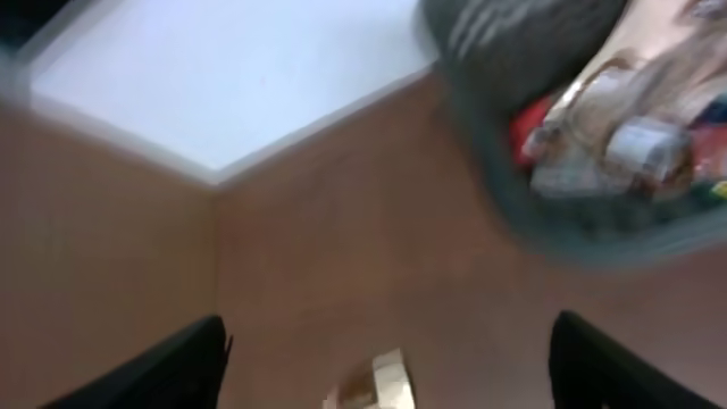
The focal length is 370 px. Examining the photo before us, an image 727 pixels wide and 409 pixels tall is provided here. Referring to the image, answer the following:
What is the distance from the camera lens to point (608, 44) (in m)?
0.351

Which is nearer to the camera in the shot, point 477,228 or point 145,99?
point 477,228

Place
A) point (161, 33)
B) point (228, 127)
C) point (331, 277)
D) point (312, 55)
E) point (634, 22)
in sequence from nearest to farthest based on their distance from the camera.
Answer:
point (634, 22), point (161, 33), point (312, 55), point (331, 277), point (228, 127)

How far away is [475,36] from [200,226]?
2.125 ft

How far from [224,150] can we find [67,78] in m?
0.272

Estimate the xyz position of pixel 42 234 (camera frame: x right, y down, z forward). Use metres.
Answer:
(-0.465, 0.043, 0.524)

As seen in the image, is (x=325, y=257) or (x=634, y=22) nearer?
(x=634, y=22)

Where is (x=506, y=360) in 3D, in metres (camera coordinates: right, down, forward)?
(0.176, 0.197, 0.463)

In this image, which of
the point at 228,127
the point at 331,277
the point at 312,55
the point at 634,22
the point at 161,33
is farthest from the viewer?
the point at 228,127

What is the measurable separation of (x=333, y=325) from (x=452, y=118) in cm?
38.9

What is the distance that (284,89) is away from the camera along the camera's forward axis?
2.083ft

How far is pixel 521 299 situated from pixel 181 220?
2.085ft

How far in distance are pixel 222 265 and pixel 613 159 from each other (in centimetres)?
69.8

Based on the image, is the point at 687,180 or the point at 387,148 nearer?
the point at 687,180

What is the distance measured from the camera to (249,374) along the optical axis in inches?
25.52

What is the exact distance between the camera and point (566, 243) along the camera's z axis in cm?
22.7

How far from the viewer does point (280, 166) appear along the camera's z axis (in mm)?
769

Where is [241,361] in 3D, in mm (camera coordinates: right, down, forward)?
(-226, 285, 665)

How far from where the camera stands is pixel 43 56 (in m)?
0.509

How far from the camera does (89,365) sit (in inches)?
20.37

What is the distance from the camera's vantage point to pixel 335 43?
56.9cm

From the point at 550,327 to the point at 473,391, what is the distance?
12.7cm

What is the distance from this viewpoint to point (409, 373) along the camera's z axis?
51.6 centimetres
